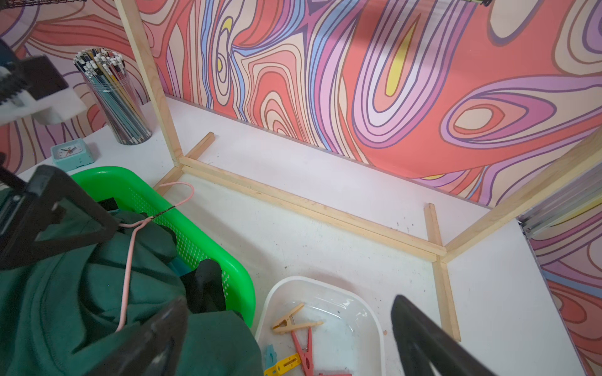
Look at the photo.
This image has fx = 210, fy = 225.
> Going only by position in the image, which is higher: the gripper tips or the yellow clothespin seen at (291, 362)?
the gripper tips
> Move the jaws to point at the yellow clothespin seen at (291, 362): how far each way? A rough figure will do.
left by 0.00 m; down by 0.25 m
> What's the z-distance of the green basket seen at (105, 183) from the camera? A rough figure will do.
0.38 m
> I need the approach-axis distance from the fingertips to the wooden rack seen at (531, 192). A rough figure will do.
0.19 m
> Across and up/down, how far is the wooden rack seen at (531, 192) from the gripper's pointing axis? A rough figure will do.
right by 0.31 m; down by 0.04 m
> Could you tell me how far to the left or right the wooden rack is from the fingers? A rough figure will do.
right by 0.31 m
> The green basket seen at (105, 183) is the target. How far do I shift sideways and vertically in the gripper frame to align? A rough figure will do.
left by 0.34 m; down by 0.07 m
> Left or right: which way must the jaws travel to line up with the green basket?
left
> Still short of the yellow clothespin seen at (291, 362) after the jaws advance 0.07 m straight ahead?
yes
